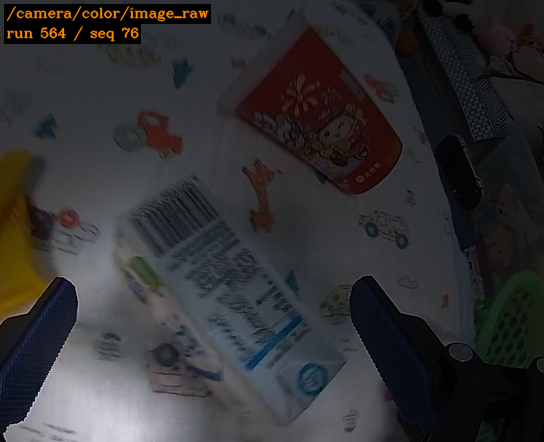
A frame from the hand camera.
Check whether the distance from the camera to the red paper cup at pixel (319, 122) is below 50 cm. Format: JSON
{"answer": true}

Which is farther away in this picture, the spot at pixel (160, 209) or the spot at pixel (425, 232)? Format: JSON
{"answer": "spot at pixel (425, 232)"}

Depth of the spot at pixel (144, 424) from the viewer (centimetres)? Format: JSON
{"answer_cm": 15.5}

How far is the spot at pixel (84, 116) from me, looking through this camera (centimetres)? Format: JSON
{"answer_cm": 19.8}

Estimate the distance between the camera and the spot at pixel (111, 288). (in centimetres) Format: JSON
{"answer_cm": 17.2}

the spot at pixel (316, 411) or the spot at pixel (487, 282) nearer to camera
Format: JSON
{"answer": "spot at pixel (316, 411)"}

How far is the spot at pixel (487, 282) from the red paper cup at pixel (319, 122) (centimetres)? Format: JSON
{"answer_cm": 76.4}

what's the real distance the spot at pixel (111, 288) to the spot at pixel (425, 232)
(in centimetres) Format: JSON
{"answer_cm": 24.7}

